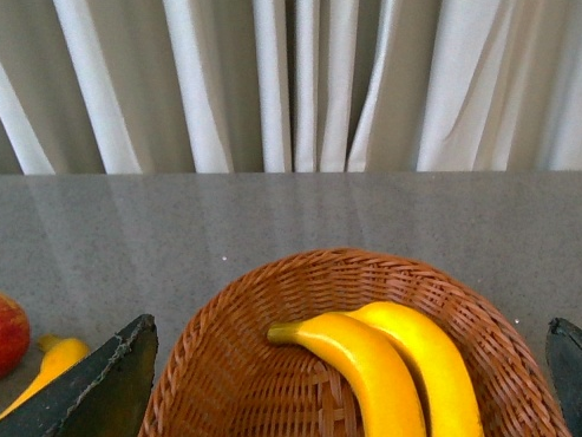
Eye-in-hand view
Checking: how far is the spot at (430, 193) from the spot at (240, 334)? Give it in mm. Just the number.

355

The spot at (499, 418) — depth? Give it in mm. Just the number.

294

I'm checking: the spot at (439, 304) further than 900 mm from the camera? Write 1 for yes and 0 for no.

0

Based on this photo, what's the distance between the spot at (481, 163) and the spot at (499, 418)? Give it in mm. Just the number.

430

